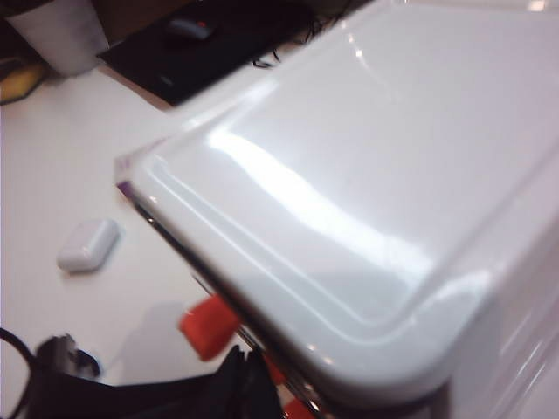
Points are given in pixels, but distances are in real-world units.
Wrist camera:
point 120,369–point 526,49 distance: 0.30 metres
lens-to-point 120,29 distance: 0.87 metres
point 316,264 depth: 0.10 metres
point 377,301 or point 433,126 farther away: point 433,126
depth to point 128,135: 0.54 metres
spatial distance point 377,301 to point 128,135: 0.53 metres
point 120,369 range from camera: 0.28 metres
